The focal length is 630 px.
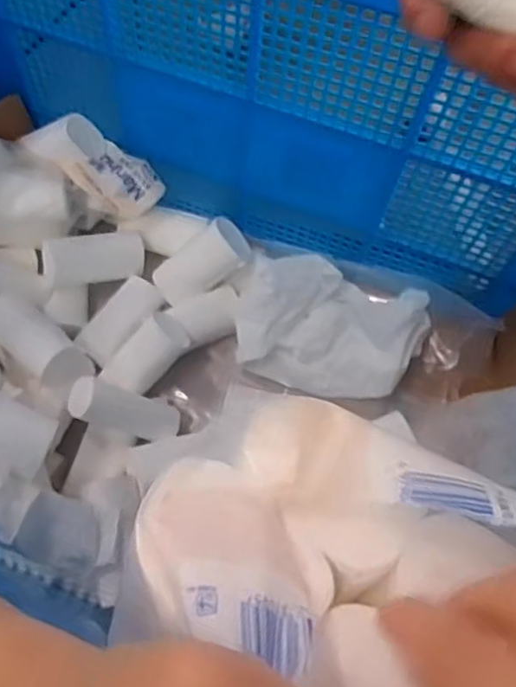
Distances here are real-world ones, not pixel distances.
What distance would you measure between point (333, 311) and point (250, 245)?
14.7 centimetres

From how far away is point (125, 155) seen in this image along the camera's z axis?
79.3cm

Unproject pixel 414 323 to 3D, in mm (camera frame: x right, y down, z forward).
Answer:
(183, -25, 777)

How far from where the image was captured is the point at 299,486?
0.677 feet

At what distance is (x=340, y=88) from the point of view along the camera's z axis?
1.940ft

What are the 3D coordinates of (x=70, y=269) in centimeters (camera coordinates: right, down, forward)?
(-25.6, -10.1, 83.5)

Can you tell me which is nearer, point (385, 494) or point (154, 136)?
point (385, 494)

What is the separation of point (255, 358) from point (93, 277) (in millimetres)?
254

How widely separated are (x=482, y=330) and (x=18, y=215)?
60.6cm

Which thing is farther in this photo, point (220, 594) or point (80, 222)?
point (80, 222)

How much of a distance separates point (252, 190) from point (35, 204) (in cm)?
27.6

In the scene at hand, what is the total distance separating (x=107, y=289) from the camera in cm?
87.6

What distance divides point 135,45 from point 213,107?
0.106 m

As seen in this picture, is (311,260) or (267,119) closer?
(267,119)

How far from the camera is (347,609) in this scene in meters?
0.193

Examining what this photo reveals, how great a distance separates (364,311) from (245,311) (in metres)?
0.150

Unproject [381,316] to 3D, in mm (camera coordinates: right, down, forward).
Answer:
(149, -34, 795)

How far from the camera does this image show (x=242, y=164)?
0.754m

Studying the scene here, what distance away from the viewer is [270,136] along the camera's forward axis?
0.690 m

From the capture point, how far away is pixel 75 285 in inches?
33.30

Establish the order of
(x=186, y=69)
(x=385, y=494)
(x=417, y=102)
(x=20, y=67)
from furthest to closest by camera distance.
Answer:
(x=20, y=67) → (x=186, y=69) → (x=417, y=102) → (x=385, y=494)

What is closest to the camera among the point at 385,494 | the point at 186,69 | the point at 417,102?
the point at 385,494

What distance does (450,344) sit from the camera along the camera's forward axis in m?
0.854
